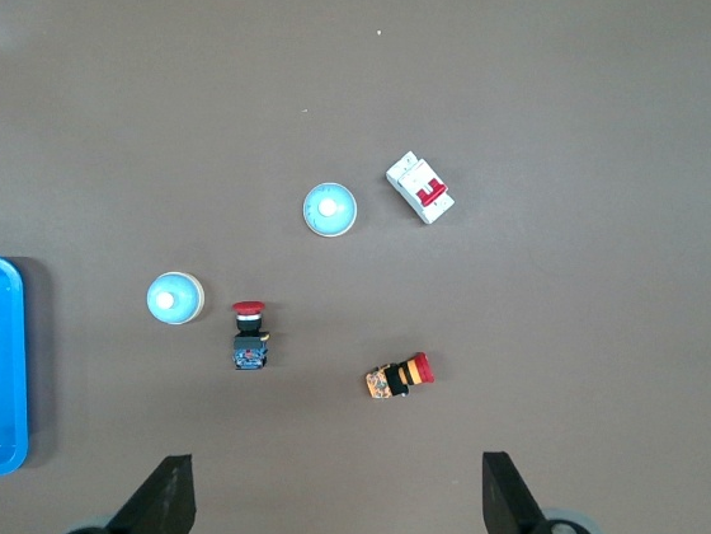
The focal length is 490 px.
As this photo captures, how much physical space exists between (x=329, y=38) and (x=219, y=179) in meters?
0.215

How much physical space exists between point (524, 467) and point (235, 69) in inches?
23.86

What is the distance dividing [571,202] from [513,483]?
0.536 m

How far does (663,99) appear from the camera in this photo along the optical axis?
0.585 m

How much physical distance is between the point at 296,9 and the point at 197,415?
509 millimetres

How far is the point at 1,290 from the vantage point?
2.006 ft

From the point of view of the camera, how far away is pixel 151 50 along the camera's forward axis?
60.2 cm

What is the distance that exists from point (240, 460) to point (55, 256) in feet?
1.121

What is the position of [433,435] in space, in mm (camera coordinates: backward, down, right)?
(-605, 211, 98)

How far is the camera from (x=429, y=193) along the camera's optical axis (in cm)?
53.1

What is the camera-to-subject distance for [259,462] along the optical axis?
613 millimetres

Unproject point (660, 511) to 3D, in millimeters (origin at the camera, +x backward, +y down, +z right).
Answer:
(-600, 312, 390)

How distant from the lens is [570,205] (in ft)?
1.944

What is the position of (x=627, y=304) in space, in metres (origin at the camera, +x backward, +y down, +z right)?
(-0.594, 0.047, 0.337)

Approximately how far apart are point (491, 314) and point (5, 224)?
60.8 centimetres

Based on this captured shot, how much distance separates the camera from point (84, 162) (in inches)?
23.94

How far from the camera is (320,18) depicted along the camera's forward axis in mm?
595

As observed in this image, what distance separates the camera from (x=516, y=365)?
60.0 cm
